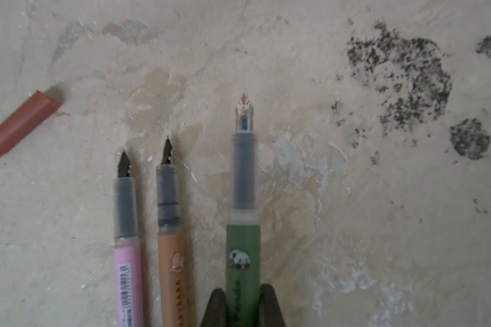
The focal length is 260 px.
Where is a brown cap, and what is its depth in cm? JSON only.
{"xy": [34, 111], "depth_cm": 13.9}
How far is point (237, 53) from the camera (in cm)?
14.6
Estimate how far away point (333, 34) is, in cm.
14.3
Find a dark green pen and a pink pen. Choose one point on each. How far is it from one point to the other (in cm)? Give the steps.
Dark green pen: pixel (247, 300), depth ≈ 8.0 cm
Pink pen: pixel (128, 259), depth ≈ 11.9 cm
Gap across the image ≈ 5.2 cm
Depth gap = 11.9 − 8.0 = 3.9 cm
Distance = √(gap across the image² + depth gap²) = √(5.2² + 3.9²) = 6.5 cm
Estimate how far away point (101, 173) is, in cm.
13.9
